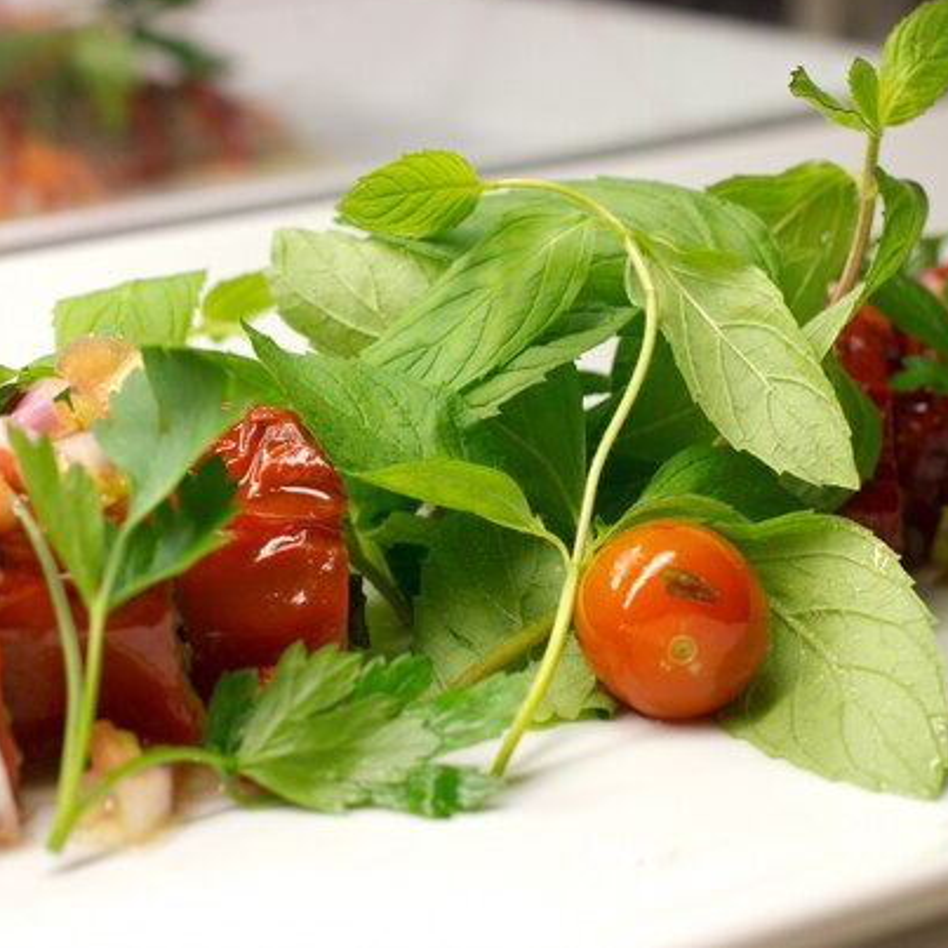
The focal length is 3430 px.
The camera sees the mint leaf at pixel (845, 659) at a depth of 18.8 inches.
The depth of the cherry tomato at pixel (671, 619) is 18.6 inches.
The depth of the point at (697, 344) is 19.2 inches.
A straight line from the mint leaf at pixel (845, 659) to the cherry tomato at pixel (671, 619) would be 1.0 inches long.
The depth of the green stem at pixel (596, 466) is 18.8 inches.
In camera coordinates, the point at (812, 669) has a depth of 18.9 inches.
